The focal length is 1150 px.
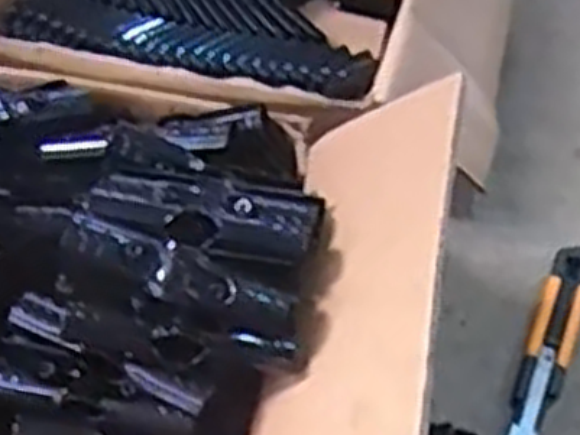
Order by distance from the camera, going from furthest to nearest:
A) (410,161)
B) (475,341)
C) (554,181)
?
(554,181)
(475,341)
(410,161)

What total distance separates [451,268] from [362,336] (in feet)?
0.872

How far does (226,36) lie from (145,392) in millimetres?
351

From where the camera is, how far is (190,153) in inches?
28.34

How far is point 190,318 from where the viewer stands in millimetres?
634

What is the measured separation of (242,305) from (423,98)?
0.160 metres

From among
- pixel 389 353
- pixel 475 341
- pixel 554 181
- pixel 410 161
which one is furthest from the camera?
pixel 554 181

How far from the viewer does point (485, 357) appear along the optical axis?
837 millimetres

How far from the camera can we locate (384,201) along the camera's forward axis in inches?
25.81

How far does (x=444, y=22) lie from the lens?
841 millimetres

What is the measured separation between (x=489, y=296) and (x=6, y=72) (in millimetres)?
386

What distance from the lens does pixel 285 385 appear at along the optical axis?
2.135ft

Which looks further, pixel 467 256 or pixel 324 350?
pixel 467 256

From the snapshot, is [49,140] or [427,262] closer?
[427,262]

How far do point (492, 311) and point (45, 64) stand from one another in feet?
1.217

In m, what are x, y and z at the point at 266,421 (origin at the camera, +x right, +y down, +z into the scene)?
(-0.013, 0.115, 0.650)

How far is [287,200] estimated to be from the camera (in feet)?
2.311

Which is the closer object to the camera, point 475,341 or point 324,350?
point 324,350

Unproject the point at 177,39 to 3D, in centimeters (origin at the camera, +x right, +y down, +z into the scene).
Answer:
(-9.0, -14.1, 90.5)

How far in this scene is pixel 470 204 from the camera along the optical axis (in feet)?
2.992

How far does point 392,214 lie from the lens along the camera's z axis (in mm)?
642

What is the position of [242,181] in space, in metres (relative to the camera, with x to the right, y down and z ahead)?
(-0.030, -0.022, 0.710)

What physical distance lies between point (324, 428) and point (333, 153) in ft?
0.648
